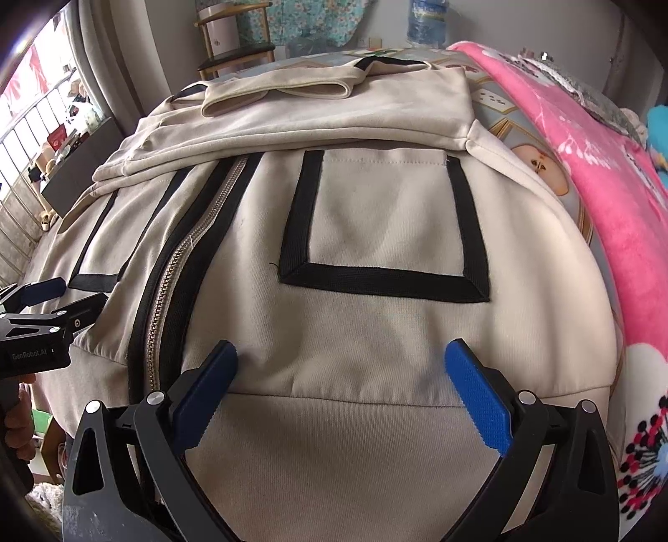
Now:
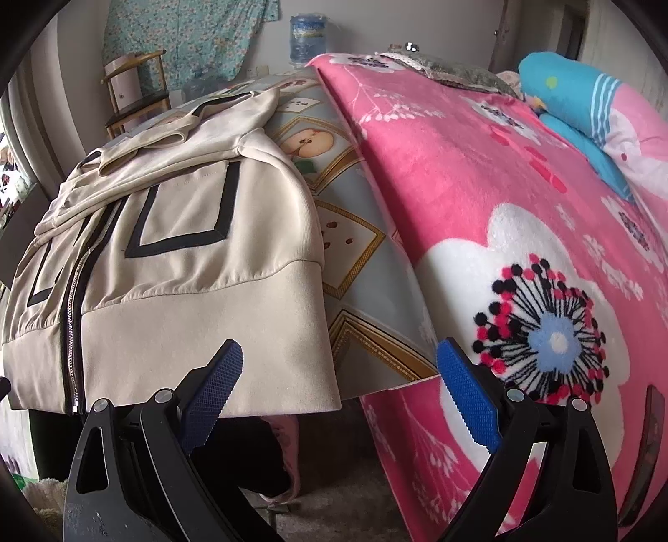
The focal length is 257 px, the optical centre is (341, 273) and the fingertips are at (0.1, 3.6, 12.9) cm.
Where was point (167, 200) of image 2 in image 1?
[348, 184]
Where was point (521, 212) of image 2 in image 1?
out of view
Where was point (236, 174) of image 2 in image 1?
[464, 181]
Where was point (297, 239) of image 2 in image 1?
[603, 345]
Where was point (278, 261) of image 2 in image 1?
[582, 378]
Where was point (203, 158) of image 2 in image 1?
[409, 135]
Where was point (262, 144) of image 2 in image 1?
[508, 153]
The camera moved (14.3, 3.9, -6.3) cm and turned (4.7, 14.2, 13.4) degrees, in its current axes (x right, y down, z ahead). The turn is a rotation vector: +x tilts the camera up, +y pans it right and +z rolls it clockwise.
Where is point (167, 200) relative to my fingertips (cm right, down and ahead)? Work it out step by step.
Same point in image 1: (348, 184)
Lens distortion: too large to triangulate
Depth by eye ≈ 22.7 cm
Right of the camera ≈ -19.1 cm
Down from the camera ≈ -8.0 cm
From the fingertips = (right, down, depth) − fingertips = (-19.1, -8.0, 22.7) − (0.1, 3.6, 12.9) = (-19.2, -11.6, 9.8) cm
Between the fingers? no
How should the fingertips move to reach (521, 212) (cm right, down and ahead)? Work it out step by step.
Same point in image 1: out of view, so can't triangulate
Depth by eye ≈ 19.3 cm
Right of the camera ≈ 16.9 cm
Down from the camera ≈ -5.7 cm
From the fingertips = (right, down, depth) − fingertips = (16.9, -5.7, 19.3) − (0.1, 3.6, 12.9) = (16.8, -9.3, 6.4) cm
Between the fingers? no
